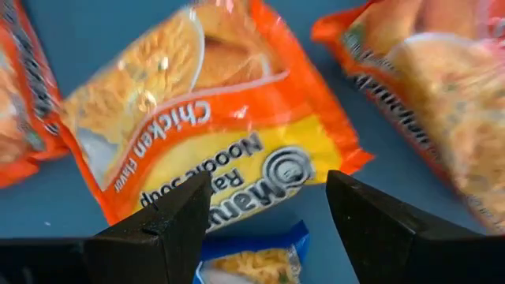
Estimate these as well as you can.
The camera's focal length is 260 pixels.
In the photo, the orange chicken packet at pixel [217, 129] is found to the left of the gripper.
In the gripper's frame, the orange chicken packet at pixel [217, 129] sits relative to its pointing line, up or down, at 0.8 inches up.
Looking down the gripper's axis, the fingertips are behind the orange chicken packet at pixel [217, 129] by 0.5 inches.
